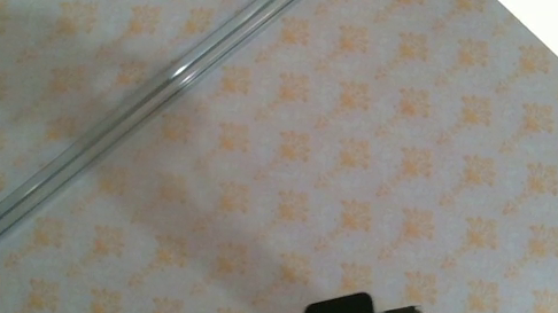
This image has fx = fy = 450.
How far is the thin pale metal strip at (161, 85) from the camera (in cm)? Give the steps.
Real span ≈ 4.1 cm
Endpoints: (155, 77), (172, 100)
Apparent span = √((172 − 155)² + (100 − 77)²) = 29 px
Depth = focal length × real span / apparent span = 450 × 4.1 / 29 = 63.6 cm
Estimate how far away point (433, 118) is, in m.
0.698
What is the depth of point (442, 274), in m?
0.666
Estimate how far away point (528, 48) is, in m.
0.707
